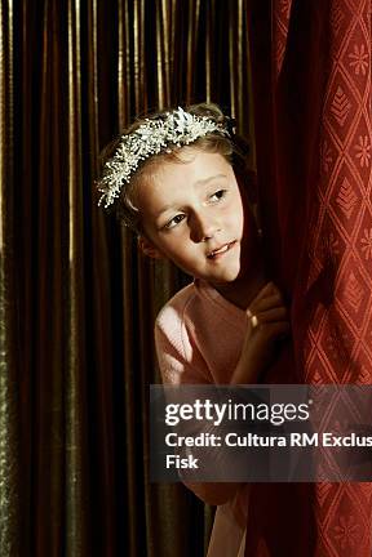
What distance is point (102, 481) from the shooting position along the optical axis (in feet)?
5.98

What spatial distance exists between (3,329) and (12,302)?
0.07 meters

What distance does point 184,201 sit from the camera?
83cm

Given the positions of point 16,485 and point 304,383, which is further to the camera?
point 16,485

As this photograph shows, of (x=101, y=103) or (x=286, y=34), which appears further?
(x=101, y=103)

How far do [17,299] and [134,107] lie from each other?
0.54 m

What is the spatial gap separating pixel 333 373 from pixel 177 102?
49.9 inches

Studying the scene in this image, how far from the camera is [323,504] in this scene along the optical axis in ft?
2.25

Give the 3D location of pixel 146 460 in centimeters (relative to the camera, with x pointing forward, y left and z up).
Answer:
(181, 9, -43)

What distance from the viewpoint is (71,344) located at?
71.7 inches

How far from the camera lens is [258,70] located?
0.83m

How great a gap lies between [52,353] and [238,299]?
3.38 ft

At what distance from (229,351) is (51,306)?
103cm

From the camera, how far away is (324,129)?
691 millimetres

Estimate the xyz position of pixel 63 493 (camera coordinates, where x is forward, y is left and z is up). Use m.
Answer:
(1.83, 0.29, -0.51)

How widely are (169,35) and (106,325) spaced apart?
0.70 m

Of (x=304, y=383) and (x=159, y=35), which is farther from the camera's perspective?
(x=159, y=35)

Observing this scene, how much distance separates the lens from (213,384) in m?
0.88

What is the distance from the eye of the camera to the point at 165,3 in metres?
1.83

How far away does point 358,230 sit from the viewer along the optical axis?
681mm

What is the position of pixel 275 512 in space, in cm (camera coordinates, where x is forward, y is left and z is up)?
(75, -9, -23)

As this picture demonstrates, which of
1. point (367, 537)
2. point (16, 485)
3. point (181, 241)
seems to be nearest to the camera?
point (367, 537)

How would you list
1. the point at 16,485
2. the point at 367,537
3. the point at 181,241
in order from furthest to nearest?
the point at 16,485 > the point at 181,241 > the point at 367,537
